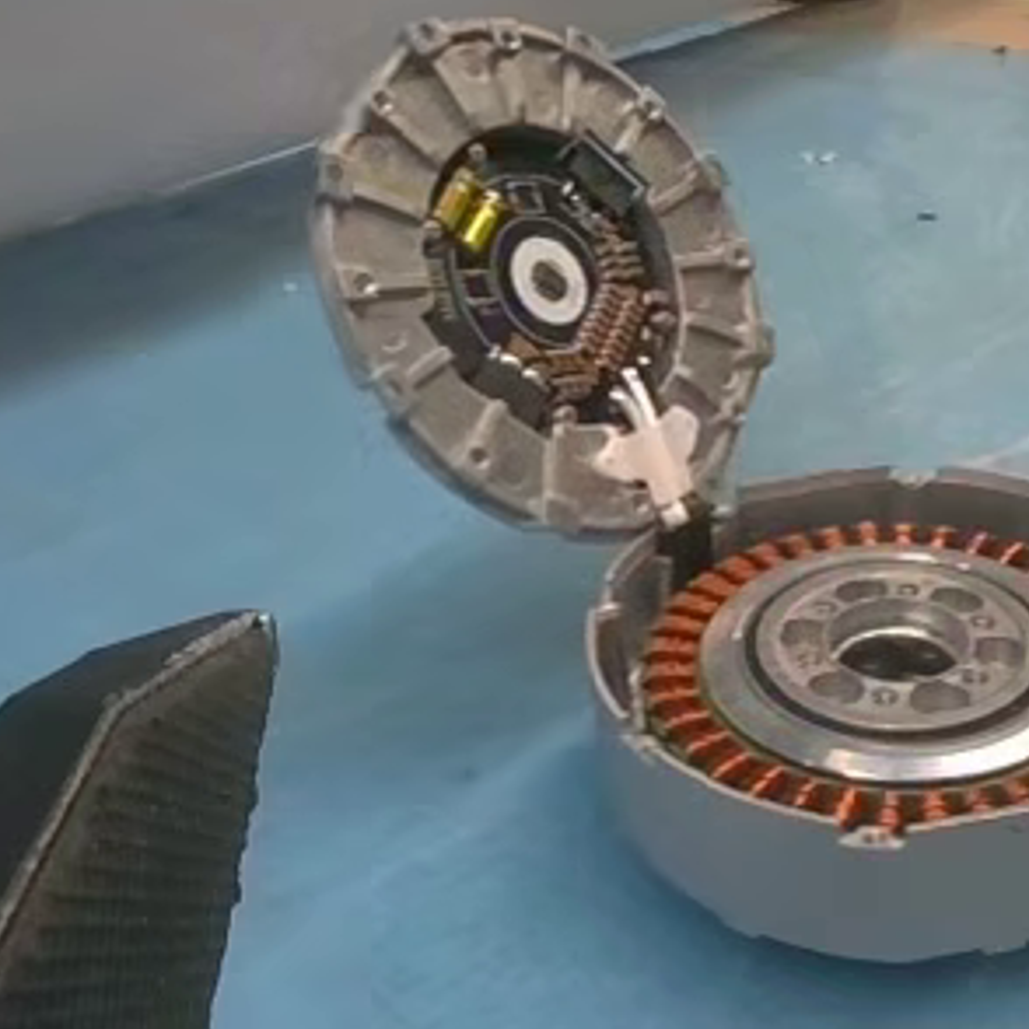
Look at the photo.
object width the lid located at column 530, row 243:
9.1 cm
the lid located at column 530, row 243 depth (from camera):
23.8 cm
